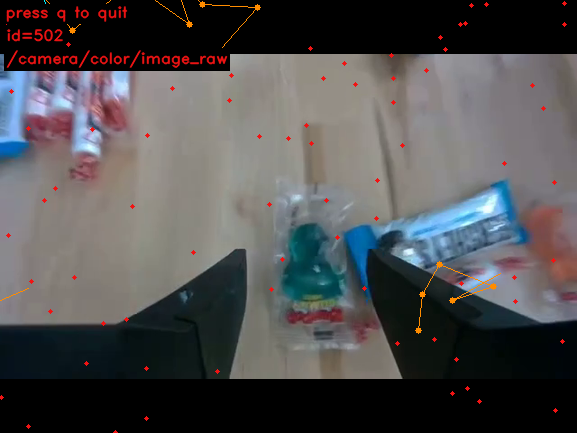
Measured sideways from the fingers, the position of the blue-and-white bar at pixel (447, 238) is 65 mm to the right.
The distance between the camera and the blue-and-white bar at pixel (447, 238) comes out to 138 mm.
